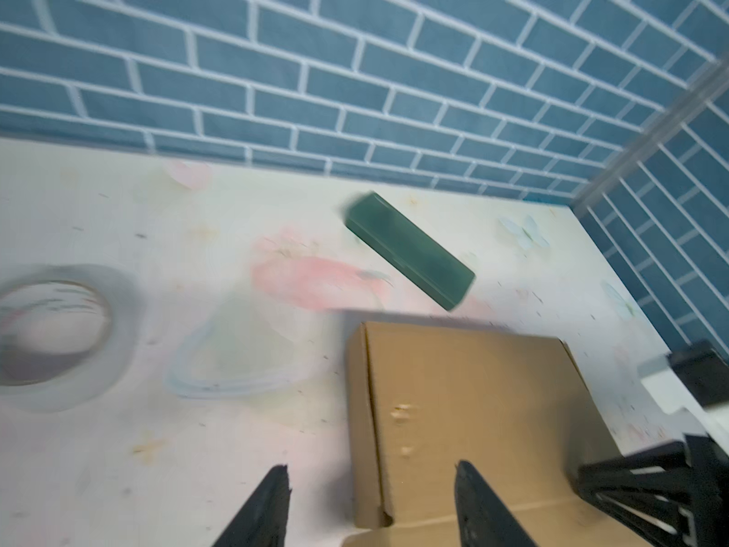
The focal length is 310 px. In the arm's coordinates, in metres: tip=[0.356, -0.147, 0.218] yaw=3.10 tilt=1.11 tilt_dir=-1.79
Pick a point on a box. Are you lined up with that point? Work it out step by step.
Box: pixel (482, 397)
Going straight down, the gripper lands at: (278, 512)
Error right in the image ~ 0.173 m
Error up in the image ~ 0.085 m
Image right, in the arm's axes = (cos(yaw), sin(yaw)) = (cos(3.10), sin(3.10)) = (-0.999, 0.042)
Image up, in the arm's axes = (-sin(yaw), cos(yaw)) = (-0.042, -0.999)
Move = error right * image right + error up * image up = 0.173 * (-0.999, 0.042) + 0.085 * (-0.042, -0.999) = (-0.176, -0.078) m
Target = tip + move = (0.356, -0.147) + (-0.176, -0.078) = (0.180, -0.225) m
Length of the move = sqrt((-0.176)**2 + (-0.078)**2) = 0.193 m
Lined up (within 0.02 m)? 0.193 >= 0.02, so no
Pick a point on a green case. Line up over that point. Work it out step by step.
Green case: pixel (379, 224)
Going straight down, the gripper lands at: (278, 512)
Error right in the image ~ 0.085 m
Error up in the image ~ 0.318 m
Image right, in the arm's axes = (cos(yaw), sin(yaw)) = (cos(3.10), sin(3.10)) = (-0.999, 0.042)
Image up, in the arm's axes = (-sin(yaw), cos(yaw)) = (-0.042, -0.999)
Move = error right * image right + error up * image up = 0.085 * (-0.999, 0.042) + 0.318 * (-0.042, -0.999) = (-0.098, -0.314) m
Target = tip + move = (0.356, -0.147) + (-0.098, -0.314) = (0.258, -0.461) m
Length of the move = sqrt((-0.098)**2 + (-0.314)**2) = 0.329 m
Lined up to begin with (within 0.02 m)? 0.329 >= 0.02, so no
